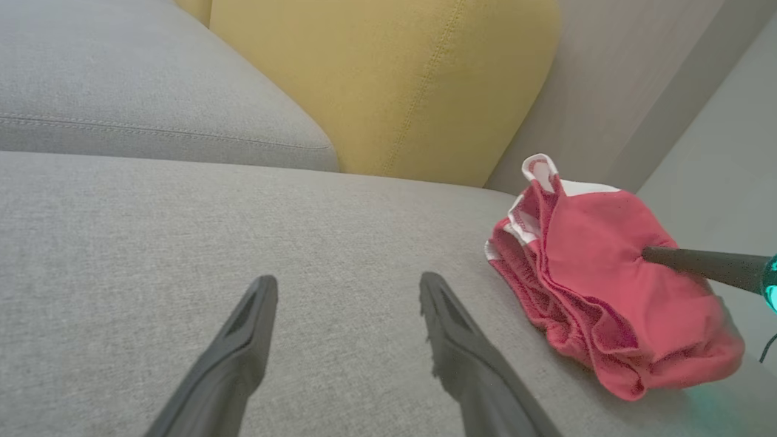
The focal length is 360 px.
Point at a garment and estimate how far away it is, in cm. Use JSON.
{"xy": [627, 314], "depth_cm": 21.7}
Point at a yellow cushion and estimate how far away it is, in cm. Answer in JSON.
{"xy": [406, 54], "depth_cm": 53.5}
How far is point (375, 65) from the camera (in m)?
0.584
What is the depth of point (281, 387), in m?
0.147
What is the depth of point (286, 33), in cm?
80.4
